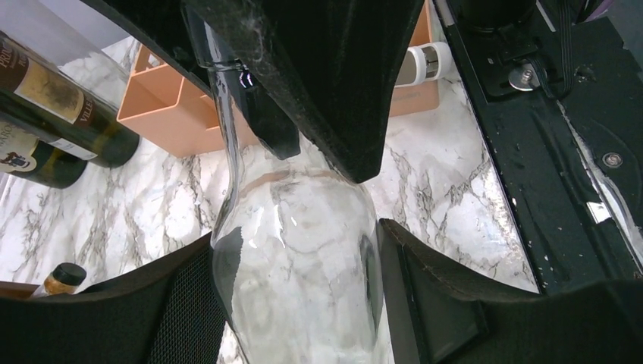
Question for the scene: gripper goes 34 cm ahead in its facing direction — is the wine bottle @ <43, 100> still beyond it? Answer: No
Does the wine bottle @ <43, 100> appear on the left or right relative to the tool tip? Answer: Should be left.
